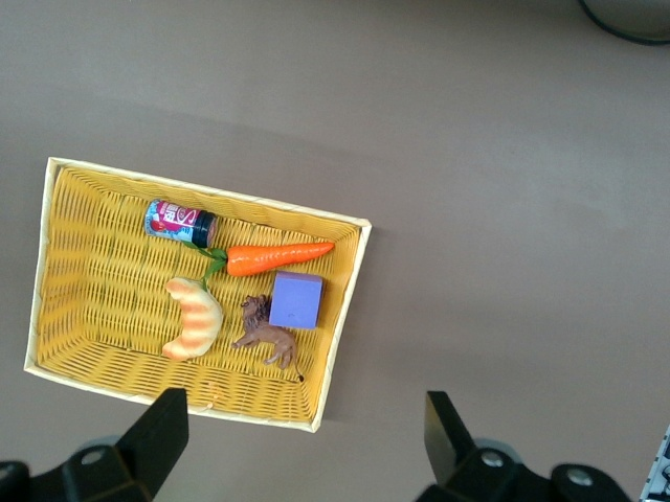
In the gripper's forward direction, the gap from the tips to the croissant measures 362 millimeters.
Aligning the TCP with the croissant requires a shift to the left.
